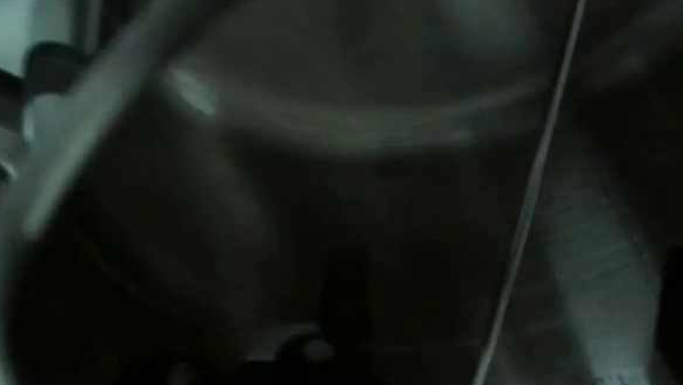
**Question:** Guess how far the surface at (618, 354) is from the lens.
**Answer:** The camera is separated from the surface at (618, 354) by 0.192 metres.

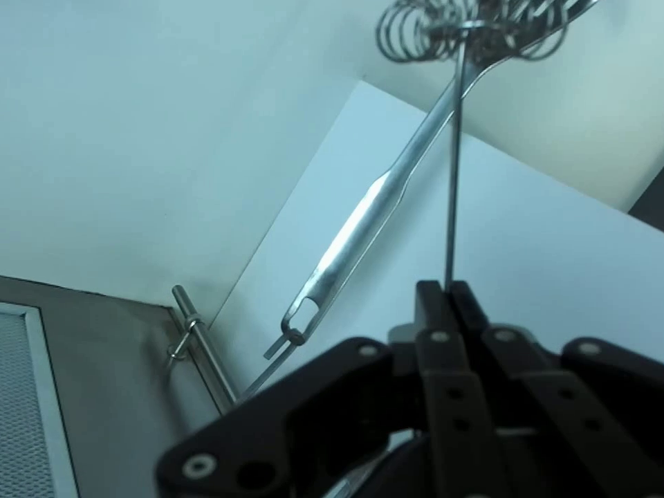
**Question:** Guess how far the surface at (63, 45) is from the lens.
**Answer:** The camera is separated from the surface at (63, 45) by 0.307 metres.

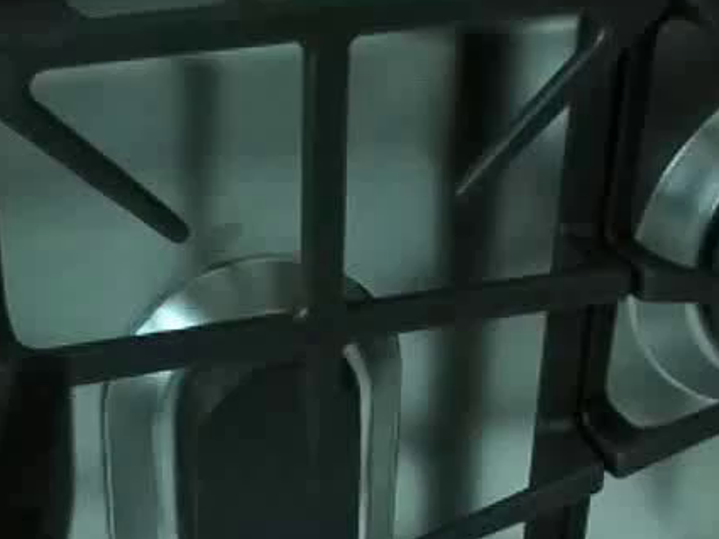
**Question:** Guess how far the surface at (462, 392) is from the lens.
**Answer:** The camera is separated from the surface at (462, 392) by 0.498 metres.

